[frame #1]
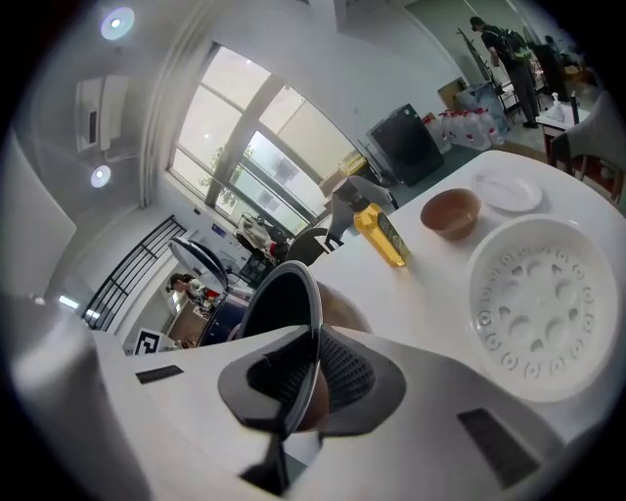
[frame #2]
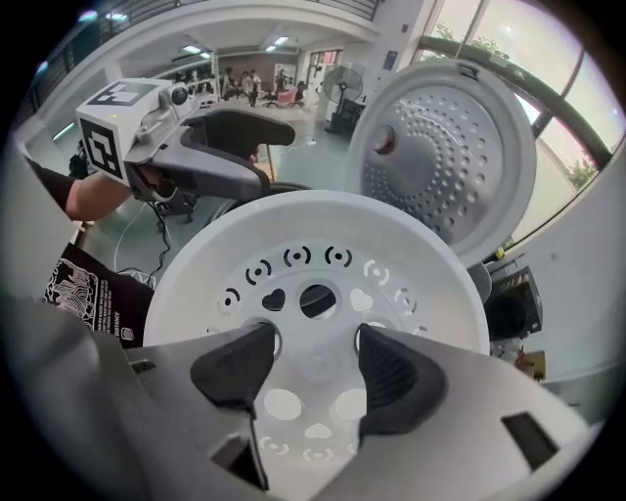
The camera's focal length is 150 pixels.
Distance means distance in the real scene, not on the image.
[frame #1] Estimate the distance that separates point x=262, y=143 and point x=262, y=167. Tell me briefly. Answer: About 0.64 metres, straight-line.
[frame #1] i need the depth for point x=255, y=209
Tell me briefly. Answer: About 4.55 metres.
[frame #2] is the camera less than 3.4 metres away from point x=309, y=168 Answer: yes
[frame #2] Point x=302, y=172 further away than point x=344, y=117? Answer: no
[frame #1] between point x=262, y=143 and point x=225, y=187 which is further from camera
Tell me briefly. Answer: Point x=225, y=187, I'd say.
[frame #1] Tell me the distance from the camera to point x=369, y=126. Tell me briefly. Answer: 2.42 metres.
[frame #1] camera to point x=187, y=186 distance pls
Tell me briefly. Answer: Looks like 4.26 metres.
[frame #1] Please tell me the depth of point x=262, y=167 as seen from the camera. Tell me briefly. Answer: It's roughly 3.70 metres from the lens.
